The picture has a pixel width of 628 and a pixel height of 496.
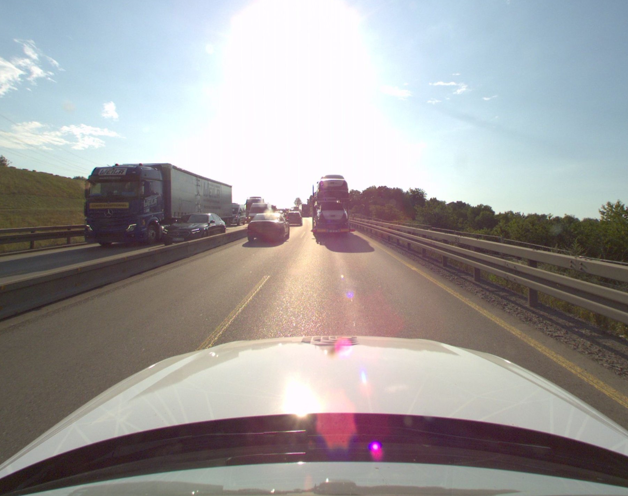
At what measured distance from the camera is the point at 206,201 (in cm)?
2370

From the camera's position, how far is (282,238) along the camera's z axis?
17130mm

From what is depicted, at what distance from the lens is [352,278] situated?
25.4ft

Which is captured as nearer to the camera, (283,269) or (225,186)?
(283,269)

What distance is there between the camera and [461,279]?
7.50 metres

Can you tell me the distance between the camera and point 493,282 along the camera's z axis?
764 centimetres

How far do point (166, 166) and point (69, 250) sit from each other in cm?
591

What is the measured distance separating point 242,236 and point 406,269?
41.9 ft

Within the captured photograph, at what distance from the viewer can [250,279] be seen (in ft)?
25.9

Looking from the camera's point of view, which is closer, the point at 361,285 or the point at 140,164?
the point at 361,285

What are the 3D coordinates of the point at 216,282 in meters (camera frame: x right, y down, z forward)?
(-2.08, 0.70, 7.48)

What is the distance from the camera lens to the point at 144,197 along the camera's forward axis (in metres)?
15.3

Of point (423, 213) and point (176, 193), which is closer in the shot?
point (176, 193)

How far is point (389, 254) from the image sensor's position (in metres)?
11.7

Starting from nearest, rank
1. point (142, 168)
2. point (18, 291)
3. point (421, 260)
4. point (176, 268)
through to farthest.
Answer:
1. point (18, 291)
2. point (176, 268)
3. point (421, 260)
4. point (142, 168)

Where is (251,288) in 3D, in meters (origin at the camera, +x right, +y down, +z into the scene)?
(-1.24, 0.77, 6.88)

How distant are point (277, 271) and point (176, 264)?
3.43 m

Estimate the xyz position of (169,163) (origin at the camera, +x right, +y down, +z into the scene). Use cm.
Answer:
(-767, -442, 1789)

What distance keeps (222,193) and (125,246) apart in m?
12.9

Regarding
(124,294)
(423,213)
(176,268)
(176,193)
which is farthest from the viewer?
(423,213)

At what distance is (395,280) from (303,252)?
5902 millimetres

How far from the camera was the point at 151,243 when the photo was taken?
16046mm

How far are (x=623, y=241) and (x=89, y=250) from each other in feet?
135
